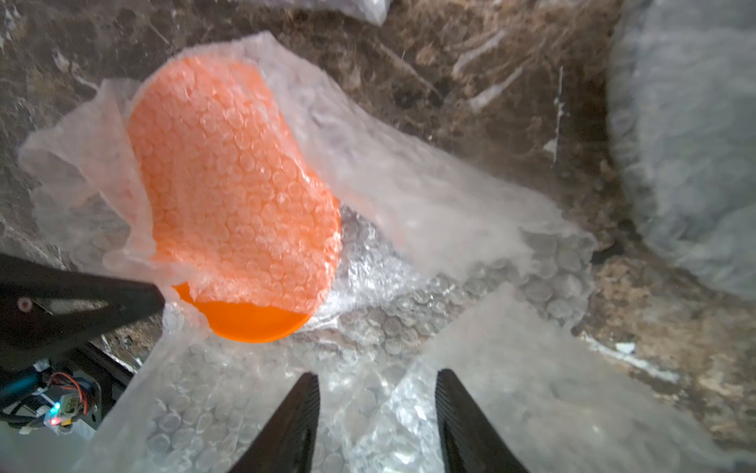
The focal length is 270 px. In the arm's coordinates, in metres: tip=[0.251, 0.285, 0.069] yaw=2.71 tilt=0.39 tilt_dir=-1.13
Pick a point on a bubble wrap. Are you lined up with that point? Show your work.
Bubble wrap: pixel (405, 253)
Where the gripper would land: (409, 308)
Gap right in the image: about -0.002 m
Gap up in the image: about 0.031 m
Image right, in the arm's axes = (cos(yaw), sin(yaw)) = (cos(2.71), sin(2.71)) = (-0.908, 0.418)
Image up, in the arm's axes = (-sin(yaw), cos(yaw)) = (-0.418, -0.908)
Move = gap right * image right + gap up * image up = -0.002 * (-0.908, 0.418) + 0.031 * (-0.418, -0.908) = (-0.011, -0.029) m
Goal = tip + move = (0.251, 0.285) + (-0.011, -0.029) = (0.240, 0.256) m
Length of the move = sqrt((-0.011)^2 + (-0.029)^2) = 0.031 m
Lined up (within 0.02 m)? 0.031 >= 0.02, so no
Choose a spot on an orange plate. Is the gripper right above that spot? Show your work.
Orange plate: pixel (248, 220)
Where the gripper would land: (409, 308)
Gap right in the image: about -0.089 m
Gap up in the image: about 0.044 m
Image right, in the arm's axes = (cos(yaw), sin(yaw)) = (cos(2.71), sin(2.71)) = (-0.908, 0.418)
Image up, in the arm's axes = (-sin(yaw), cos(yaw)) = (-0.418, -0.908)
Move = gap right * image right + gap up * image up = -0.089 * (-0.908, 0.418) + 0.044 * (-0.418, -0.908) = (0.062, -0.077) m
Goal = tip + move = (0.251, 0.285) + (0.062, -0.077) = (0.313, 0.208) m
Length of the move = sqrt(0.062^2 + (-0.077)^2) = 0.099 m
Lined up (within 0.02 m)? 0.099 >= 0.02, so no
